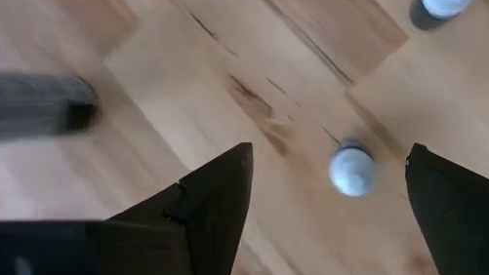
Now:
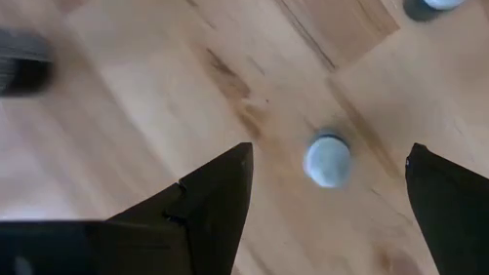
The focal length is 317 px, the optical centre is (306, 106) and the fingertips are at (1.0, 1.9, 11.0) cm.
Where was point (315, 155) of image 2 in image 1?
[340, 166]
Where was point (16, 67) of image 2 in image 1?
[66, 110]
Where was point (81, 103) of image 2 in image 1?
[124, 136]
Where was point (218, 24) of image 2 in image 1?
[238, 51]
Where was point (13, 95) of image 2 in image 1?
[64, 134]
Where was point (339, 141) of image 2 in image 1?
[361, 151]
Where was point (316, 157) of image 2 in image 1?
[341, 168]
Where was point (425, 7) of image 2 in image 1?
[429, 17]
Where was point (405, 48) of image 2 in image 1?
[416, 56]
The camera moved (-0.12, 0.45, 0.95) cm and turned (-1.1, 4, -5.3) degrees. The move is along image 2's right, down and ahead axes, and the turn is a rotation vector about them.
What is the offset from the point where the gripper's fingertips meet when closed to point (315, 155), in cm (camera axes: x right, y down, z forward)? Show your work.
Same point in image 1: (340, 166)
Lens distortion: small
With the camera's turn undone = (340, 166) rotated by (1.1, -4, 5.3) degrees = (312, 161)
Parallax in y = 161 − 155 = 6 px, too small to triangulate
Depth by eye ≈ 12.7 cm
Right of the camera = (x − centre x) × depth ÷ focal length = (315 − 306) × 12.7 ÷ 317 = 0.4 cm
Down from the camera = (y − centre y) × depth ÷ focal length = (155 − 106) × 12.7 ÷ 317 = 2.0 cm
Offset = (right, down, depth) − fingertips = (0.4, 2.0, 12.7) − (1.0, 1.9, 11.0) = (-0.6, 0.1, 1.7) cm
Between the fingers? no
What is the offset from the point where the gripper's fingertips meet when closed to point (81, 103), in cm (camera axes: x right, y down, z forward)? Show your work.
Same point in image 1: (124, 136)
Lens distortion: small
With the camera's turn undone = (124, 136) rotated by (1.1, -4, 5.3) degrees = (92, 112)
Parallax in x = 92 − 81 = 11 px
Pixels from centre = 92 − 306 = -214 px
Depth = (focal length × move right − pixels from centre × move ahead) ÷ parallax = (317 × (-0.12) − (-214) × 0.95) ÷ 11 = (-38.04 − (-203.3)) ÷ 11 = 165.26 ÷ 11 = 15.0 cm
Right of the camera ≈ -10.8 cm
Down from the camera ≈ -0.1 cm
Offset = (right, down, depth) − fingertips = (-10.8, -0.1, 15.0) − (1.0, 1.9, 11.0) = (-11.8, -2.0, 4.0) cm
Between the fingers? no
